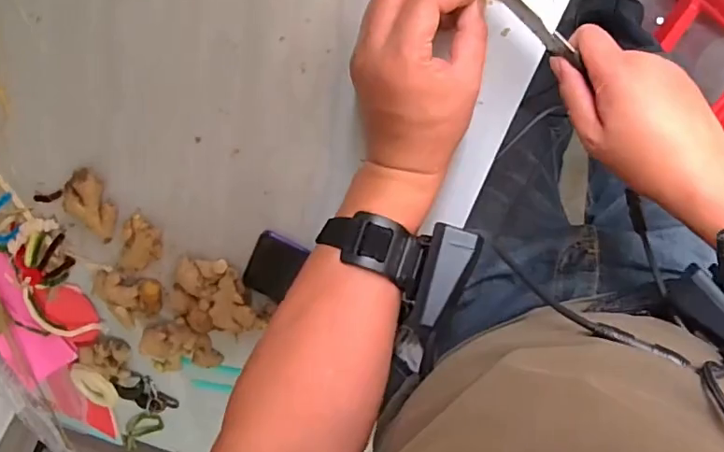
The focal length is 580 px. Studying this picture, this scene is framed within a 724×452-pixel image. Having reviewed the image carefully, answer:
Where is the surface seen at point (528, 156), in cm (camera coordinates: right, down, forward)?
(19.4, -8.5, 66.0)

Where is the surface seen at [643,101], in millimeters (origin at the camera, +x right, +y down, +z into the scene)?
(165, -80, 311)

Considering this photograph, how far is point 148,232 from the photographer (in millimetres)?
549

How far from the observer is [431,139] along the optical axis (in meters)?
0.367

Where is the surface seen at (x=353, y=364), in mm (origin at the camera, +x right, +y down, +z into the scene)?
(-7, 86, 352)

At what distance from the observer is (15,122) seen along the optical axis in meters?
0.525

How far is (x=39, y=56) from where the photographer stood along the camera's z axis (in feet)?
1.586

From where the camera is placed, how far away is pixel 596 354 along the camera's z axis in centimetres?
27.3

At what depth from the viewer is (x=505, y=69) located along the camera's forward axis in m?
0.413

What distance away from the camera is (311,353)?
1.119 ft

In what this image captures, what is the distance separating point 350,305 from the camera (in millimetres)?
360

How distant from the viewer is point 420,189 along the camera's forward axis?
0.390 metres
